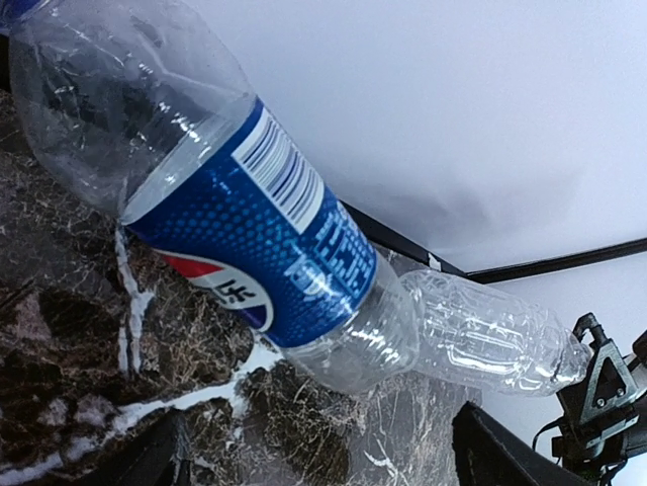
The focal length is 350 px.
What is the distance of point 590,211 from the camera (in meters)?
0.368

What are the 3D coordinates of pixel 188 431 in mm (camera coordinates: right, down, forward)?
(-49, 73, 116)

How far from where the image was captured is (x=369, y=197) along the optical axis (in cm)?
30.1

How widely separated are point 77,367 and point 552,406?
0.965 meters

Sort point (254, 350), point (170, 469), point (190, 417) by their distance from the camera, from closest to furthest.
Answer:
point (170, 469) < point (190, 417) < point (254, 350)

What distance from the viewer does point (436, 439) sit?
0.368m

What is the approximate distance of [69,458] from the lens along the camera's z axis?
75 millimetres

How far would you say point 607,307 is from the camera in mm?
641

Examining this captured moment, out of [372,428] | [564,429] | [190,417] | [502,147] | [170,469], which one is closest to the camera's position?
[170,469]

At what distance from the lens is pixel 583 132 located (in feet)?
0.617

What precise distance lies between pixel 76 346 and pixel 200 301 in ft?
0.186

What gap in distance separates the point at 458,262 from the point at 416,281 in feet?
1.782

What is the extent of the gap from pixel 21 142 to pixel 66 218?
3.1 cm

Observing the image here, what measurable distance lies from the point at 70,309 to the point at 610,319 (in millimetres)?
987

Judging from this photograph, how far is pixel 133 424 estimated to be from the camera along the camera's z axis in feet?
0.322

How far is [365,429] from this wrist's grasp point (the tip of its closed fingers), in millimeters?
163

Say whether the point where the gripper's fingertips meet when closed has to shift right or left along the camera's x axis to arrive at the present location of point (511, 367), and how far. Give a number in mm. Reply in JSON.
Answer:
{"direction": "right", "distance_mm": 120}

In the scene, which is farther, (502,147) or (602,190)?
(602,190)

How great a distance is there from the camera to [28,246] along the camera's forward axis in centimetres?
8.1

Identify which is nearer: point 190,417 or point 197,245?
point 197,245

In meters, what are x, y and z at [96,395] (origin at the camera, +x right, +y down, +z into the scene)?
(-0.071, 0.049, 0.090)

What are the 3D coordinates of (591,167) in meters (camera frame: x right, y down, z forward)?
(0.254, -0.070, 0.242)

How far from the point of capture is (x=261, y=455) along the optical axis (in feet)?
0.471

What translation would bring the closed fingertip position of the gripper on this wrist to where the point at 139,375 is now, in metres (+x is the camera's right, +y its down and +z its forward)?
(-0.064, -0.008, 0.013)

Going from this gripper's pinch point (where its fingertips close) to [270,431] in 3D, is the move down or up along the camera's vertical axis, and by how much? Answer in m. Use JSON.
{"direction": "down", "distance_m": 0.037}

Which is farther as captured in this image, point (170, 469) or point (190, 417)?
point (190, 417)

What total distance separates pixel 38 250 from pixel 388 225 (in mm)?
340
